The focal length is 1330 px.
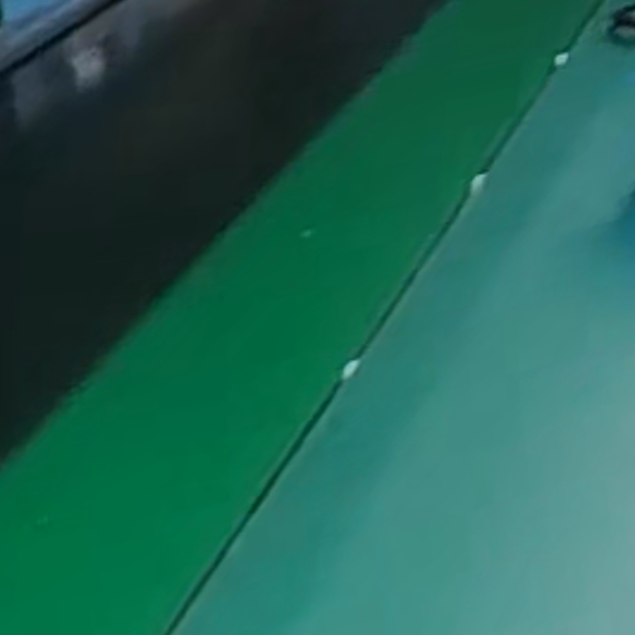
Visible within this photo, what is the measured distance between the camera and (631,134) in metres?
0.89

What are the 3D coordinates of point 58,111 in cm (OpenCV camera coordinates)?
(-41.1, -32.6, 216.8)

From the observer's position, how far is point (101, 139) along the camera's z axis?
219.6cm

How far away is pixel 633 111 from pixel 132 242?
144.0cm

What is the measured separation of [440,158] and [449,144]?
23mm

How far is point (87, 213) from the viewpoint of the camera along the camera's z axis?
88.18 inches

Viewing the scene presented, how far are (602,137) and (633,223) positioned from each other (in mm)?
63

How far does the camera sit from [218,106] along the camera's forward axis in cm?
211.6

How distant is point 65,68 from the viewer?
216.0cm

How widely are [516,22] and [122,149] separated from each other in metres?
1.15

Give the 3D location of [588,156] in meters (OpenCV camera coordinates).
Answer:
(0.186, -0.110, 0.921)

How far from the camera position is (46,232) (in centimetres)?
225.8

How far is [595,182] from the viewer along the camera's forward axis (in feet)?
3.03

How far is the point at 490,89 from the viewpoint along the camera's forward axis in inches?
40.19

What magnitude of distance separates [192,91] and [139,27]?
129mm

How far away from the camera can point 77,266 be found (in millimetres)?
2273

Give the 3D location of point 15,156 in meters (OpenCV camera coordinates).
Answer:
(-0.490, -0.259, 2.214)
